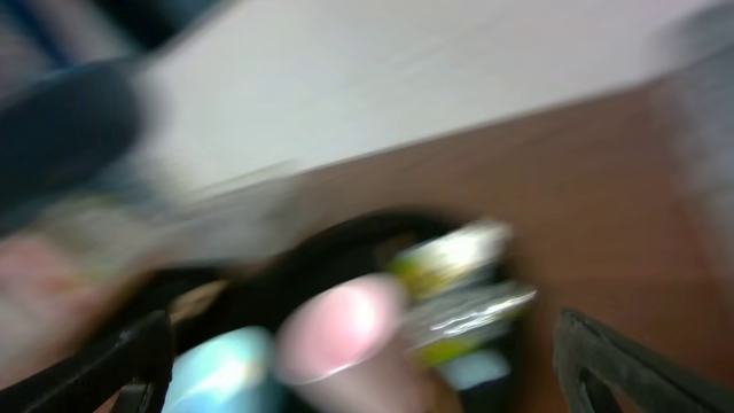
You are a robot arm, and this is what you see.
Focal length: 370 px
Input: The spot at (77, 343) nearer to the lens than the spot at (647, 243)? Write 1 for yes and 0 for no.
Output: 0
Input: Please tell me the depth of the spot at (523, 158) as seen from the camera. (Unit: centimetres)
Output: That's 46.9 cm.
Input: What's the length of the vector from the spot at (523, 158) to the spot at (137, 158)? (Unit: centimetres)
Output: I'd say 95.2 cm.
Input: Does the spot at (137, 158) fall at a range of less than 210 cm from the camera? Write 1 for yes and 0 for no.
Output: 1
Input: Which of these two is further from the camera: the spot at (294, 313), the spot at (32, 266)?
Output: Farther: the spot at (32, 266)
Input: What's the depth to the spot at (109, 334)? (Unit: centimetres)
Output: Its depth is about 57.1 cm.
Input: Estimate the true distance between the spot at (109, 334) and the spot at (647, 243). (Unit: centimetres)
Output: Best guess: 69.9 cm.
